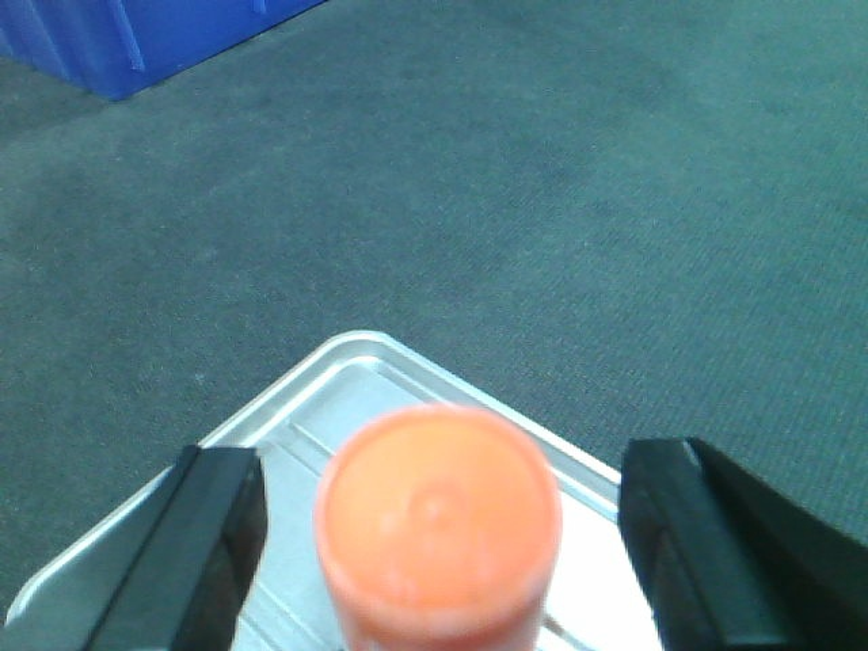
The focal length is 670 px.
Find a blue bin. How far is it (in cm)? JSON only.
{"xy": [113, 48], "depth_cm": 40.1}
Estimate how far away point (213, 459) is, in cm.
9.6
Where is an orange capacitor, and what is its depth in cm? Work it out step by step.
Location: (438, 509)
Edge pixels: (315, 527), (559, 527)
Size in the image = 559 − 315 = 244 px
Real size ≈ 4.4 cm
Depth = focal length × real size ÷ size in the image = 670 × 4.4 ÷ 244 = 12.1 cm
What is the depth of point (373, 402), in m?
0.24
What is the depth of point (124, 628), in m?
0.07
